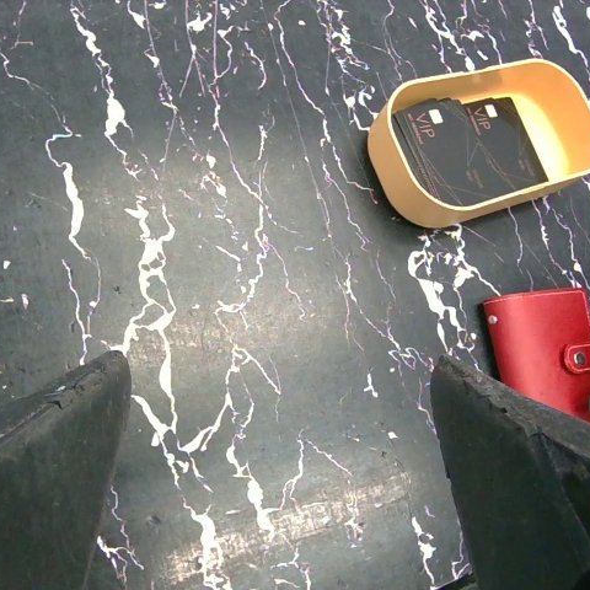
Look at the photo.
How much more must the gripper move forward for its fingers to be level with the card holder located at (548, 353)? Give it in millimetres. 128 millimetres
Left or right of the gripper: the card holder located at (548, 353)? right
